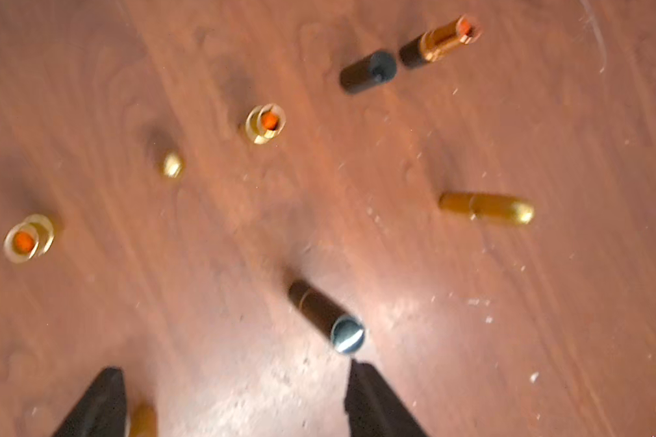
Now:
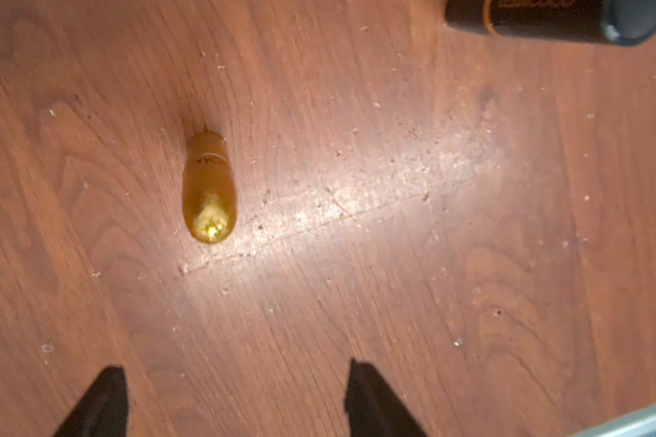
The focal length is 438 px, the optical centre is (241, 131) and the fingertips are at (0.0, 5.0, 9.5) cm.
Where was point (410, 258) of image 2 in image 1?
out of view
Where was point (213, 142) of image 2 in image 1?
[145, 416]
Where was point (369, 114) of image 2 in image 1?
[252, 372]
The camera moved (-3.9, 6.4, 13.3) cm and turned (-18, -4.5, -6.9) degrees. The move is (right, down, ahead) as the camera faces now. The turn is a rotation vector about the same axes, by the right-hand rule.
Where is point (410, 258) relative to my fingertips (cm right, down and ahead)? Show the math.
Same point in image 1: out of view, so can't triangulate
Estimated depth ~ 22.2 cm
Right of the camera ~ 8.6 cm
Down from the camera ~ 6.0 cm
From the fingertips = (right, down, depth) - fingertips = (8.6, 6.0, 22.2) - (0.0, 5.0, 9.5) = (8.6, 1.0, 12.7) cm
Between the fingers? no
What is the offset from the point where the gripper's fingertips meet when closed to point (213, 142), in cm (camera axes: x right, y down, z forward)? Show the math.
Same point in image 1: (145, 416)
Lens distortion: small, but non-square pixels can throw off triangulation
Estimated depth ~ 18.6 cm
Right of the camera = (x - centre x) * depth / focal length = (213 - 241) * 18.6 / 438 = -1.2 cm
Down from the camera = (y - centre y) * depth / focal length = (142 - 131) * 18.6 / 438 = 0.5 cm
From the fingertips = (right, down, depth) - fingertips = (-1.2, 0.5, 18.6) - (0.0, 5.0, 9.5) = (-1.2, -4.5, 9.1) cm
Between the fingers? no
